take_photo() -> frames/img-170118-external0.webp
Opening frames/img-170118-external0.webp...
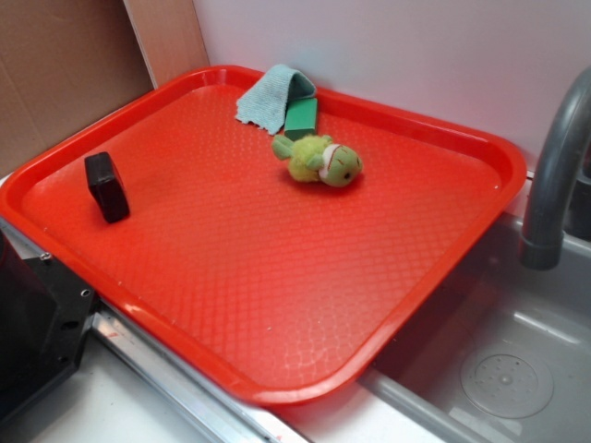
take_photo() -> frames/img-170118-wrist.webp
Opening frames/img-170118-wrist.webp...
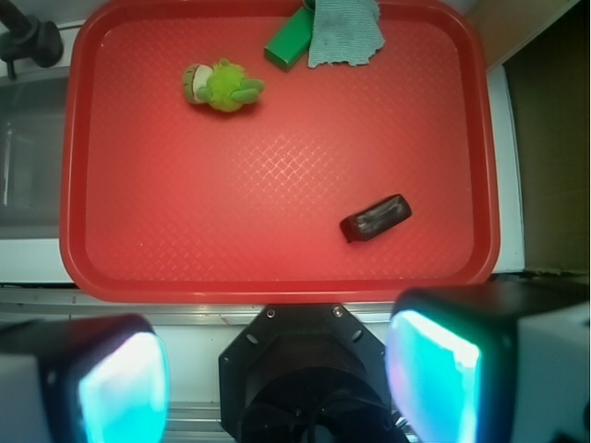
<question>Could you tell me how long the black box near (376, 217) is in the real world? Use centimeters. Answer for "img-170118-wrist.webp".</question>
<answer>6.1 centimeters</answer>
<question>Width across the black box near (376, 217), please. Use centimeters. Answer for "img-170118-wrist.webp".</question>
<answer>2.4 centimeters</answer>
